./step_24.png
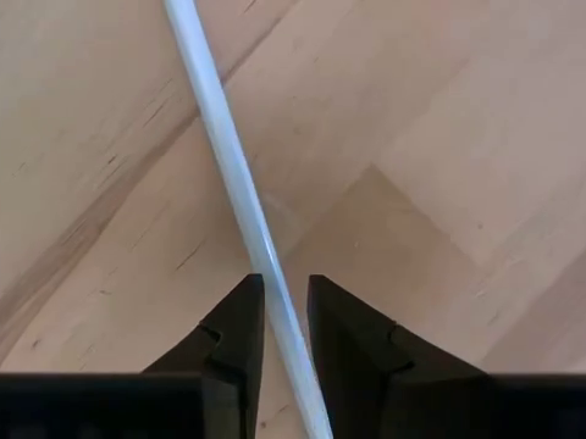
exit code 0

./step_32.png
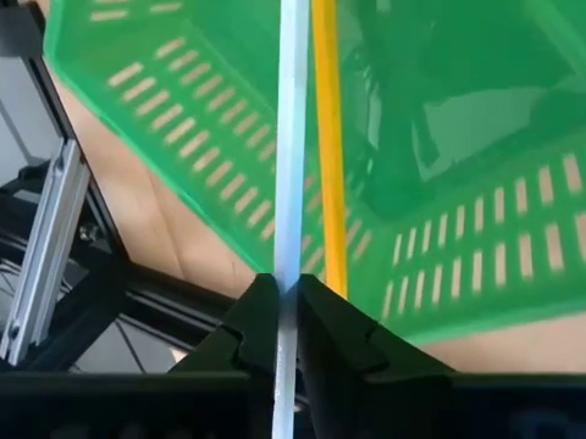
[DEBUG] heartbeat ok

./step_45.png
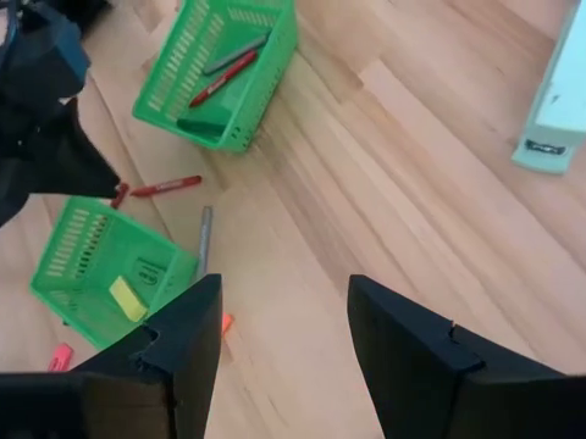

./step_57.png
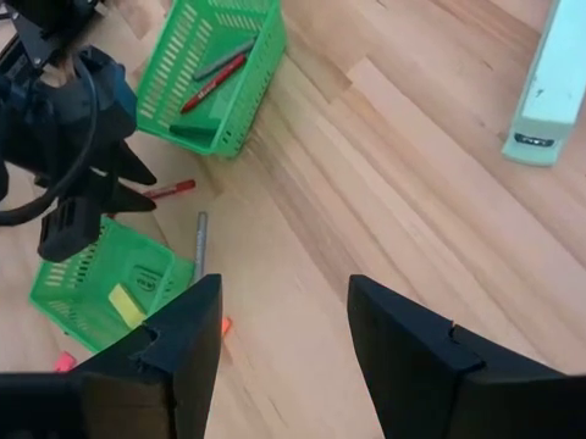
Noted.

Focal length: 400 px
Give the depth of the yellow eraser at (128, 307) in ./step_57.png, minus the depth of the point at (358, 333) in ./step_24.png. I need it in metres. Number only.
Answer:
0.312
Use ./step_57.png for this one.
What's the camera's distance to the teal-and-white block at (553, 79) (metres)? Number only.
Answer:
0.255
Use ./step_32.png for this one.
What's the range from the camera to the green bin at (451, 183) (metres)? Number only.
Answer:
0.151
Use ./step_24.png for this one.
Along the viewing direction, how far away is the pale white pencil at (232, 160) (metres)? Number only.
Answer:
0.113
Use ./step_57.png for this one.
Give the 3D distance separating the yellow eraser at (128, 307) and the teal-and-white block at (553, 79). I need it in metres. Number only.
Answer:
0.388
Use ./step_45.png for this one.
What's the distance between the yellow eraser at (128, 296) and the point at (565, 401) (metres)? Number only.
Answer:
0.395
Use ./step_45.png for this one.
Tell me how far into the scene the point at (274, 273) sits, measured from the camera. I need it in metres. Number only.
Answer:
0.348
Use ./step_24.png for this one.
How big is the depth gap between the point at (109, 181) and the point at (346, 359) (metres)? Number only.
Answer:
0.035
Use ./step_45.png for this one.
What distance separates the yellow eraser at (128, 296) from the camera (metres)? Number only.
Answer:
0.384
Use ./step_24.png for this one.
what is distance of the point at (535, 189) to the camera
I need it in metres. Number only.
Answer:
0.126
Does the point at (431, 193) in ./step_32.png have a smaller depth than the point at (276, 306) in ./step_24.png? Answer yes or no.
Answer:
no
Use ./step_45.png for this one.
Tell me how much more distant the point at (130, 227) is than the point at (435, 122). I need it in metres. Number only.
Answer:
0.078
